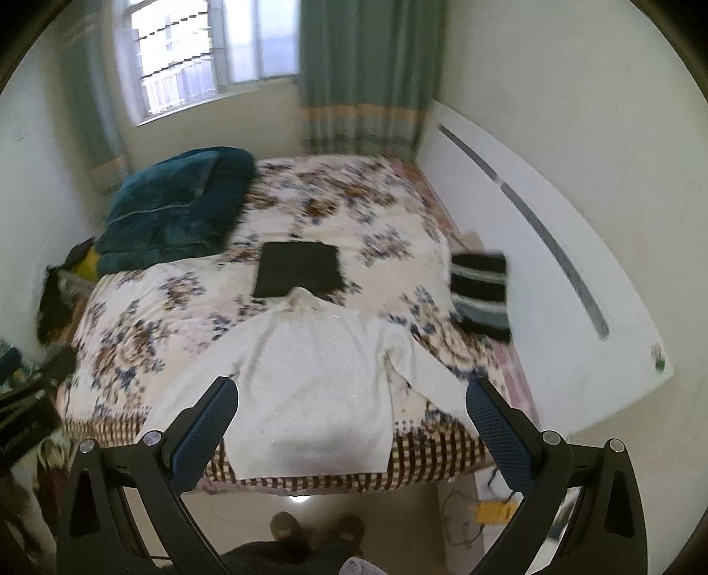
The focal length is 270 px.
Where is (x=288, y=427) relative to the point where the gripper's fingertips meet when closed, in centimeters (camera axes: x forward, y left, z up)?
(51.0, 16.7, -28.7)

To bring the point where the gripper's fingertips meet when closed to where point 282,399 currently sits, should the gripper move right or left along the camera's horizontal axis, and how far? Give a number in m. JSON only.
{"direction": "left", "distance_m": 0.192}

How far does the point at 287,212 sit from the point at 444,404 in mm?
997

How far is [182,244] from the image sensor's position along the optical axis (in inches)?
38.55

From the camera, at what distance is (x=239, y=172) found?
1200 millimetres

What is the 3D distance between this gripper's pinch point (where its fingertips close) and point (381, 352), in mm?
674

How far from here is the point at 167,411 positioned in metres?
0.63

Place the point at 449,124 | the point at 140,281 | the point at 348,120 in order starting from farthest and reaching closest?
the point at 348,120, the point at 449,124, the point at 140,281

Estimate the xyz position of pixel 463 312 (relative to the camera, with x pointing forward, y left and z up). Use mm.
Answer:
(858, -364, -39)

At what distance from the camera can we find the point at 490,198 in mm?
959

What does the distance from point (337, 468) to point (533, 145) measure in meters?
1.20

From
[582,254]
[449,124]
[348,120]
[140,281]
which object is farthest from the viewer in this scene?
[348,120]

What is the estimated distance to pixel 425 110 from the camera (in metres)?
1.46

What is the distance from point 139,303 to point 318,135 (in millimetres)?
1471

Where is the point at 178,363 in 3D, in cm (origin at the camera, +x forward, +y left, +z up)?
(74.2, 56.5, -20.2)

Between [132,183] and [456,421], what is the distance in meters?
1.82

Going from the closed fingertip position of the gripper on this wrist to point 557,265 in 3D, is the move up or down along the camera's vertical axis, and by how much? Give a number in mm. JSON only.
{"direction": "up", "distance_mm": 143}

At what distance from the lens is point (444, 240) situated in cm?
106.7

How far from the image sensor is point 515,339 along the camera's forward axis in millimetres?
819

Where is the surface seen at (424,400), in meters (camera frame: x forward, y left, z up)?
(0.715, -0.197, -0.280)

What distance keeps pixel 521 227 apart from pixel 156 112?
2.53m

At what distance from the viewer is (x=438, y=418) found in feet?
2.24

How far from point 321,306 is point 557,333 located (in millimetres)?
745

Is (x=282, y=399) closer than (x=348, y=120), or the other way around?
(x=282, y=399)

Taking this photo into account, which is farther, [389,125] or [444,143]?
[389,125]

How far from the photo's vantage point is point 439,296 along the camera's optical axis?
3.042ft
